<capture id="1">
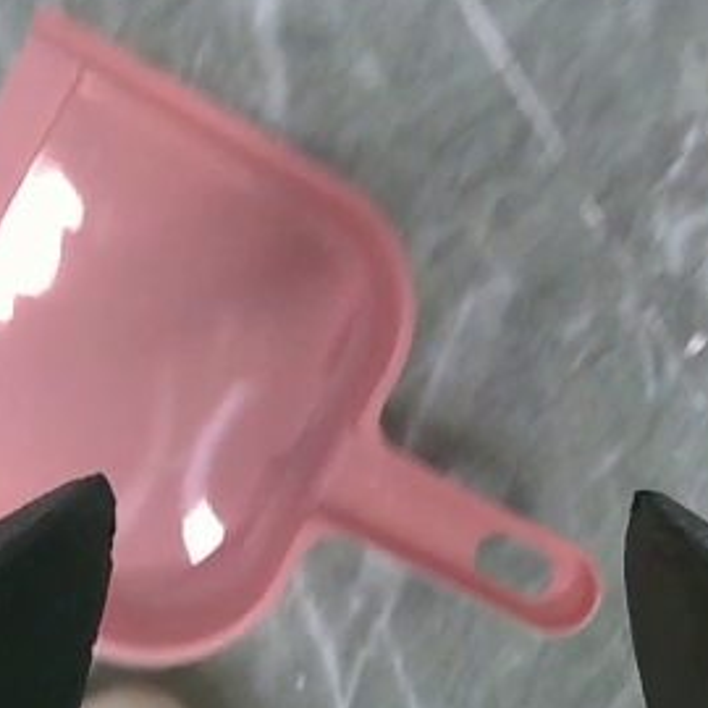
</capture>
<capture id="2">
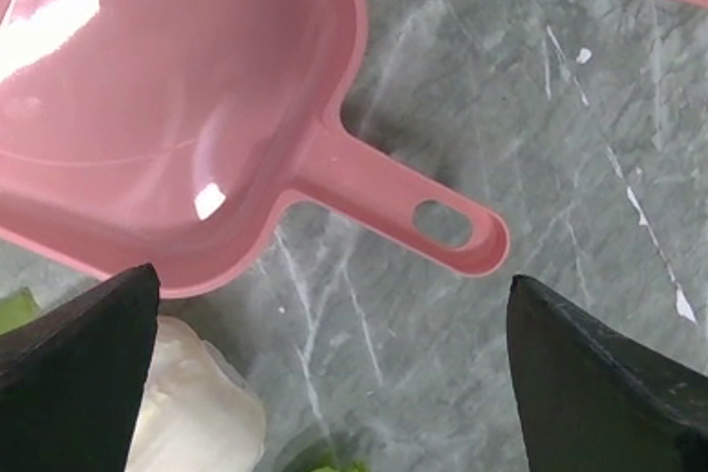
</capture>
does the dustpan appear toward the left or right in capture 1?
left
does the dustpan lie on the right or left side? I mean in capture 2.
left
